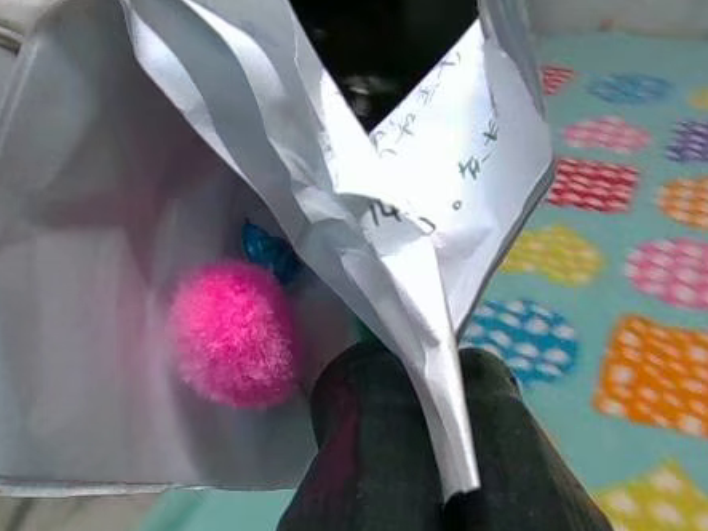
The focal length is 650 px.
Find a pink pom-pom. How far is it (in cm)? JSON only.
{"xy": [234, 335], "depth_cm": 9.6}
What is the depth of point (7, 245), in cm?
8.0
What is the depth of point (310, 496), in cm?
6.3
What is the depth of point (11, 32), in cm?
78.8
